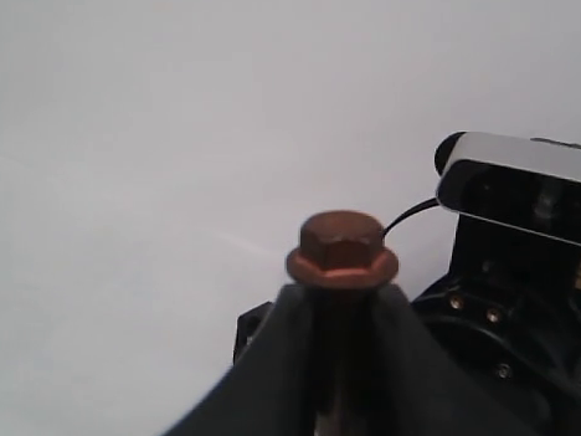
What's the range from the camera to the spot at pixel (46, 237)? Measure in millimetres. 718 millimetres.
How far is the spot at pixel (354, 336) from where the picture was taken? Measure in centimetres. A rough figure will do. Roughly 11 centimetres.
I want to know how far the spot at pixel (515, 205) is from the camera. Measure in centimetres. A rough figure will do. Somewhere near 21 centimetres.
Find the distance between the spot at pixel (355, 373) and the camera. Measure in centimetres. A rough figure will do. Around 11 centimetres.
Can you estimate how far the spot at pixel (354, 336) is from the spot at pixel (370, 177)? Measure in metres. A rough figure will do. Estimated: 0.63 metres.
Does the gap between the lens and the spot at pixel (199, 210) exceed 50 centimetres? Yes.
